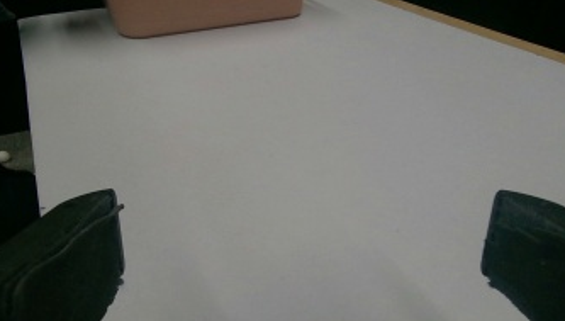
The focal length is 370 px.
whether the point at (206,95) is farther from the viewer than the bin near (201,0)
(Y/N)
N
